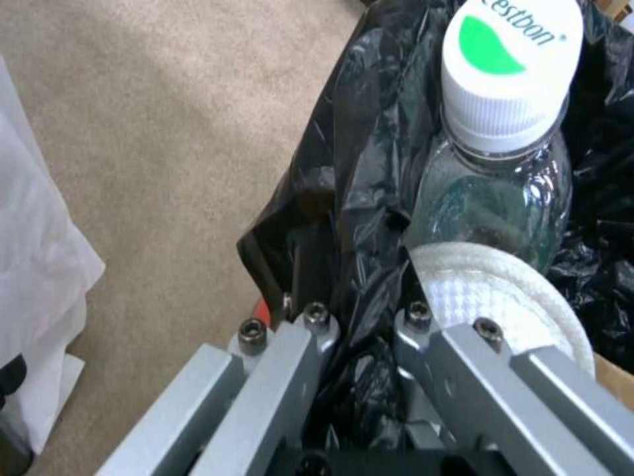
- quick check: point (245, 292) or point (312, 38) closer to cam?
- point (245, 292)
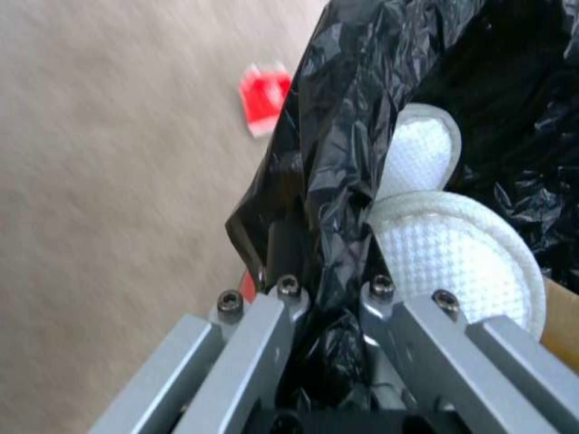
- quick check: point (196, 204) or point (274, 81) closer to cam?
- point (196, 204)
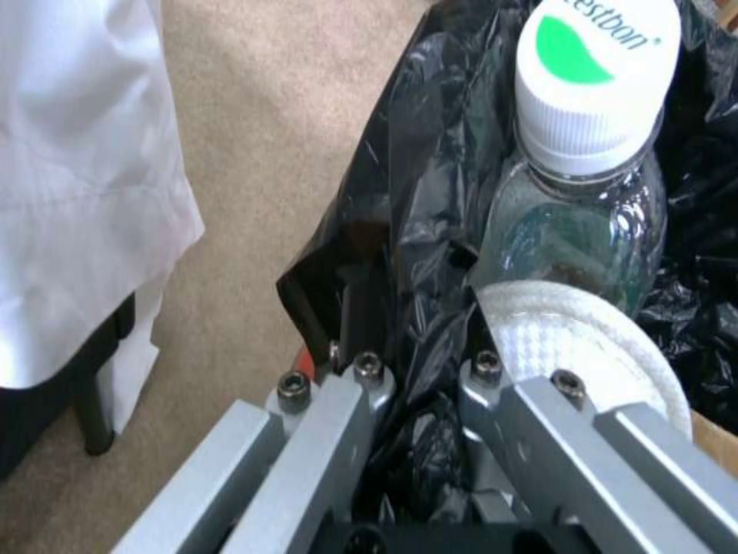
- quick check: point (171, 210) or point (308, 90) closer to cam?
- point (171, 210)
